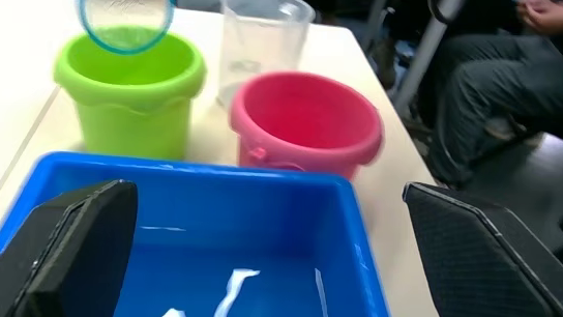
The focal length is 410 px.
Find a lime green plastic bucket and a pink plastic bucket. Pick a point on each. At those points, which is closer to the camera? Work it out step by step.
Lime green plastic bucket: pixel (132, 98), depth ≈ 27.2 cm
Pink plastic bucket: pixel (296, 120), depth ≈ 35.1 cm
Depths: 27.2 < 35.1
Answer: lime green plastic bucket
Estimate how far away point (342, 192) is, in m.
0.245
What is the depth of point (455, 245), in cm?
7.5
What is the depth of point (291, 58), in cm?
38.9
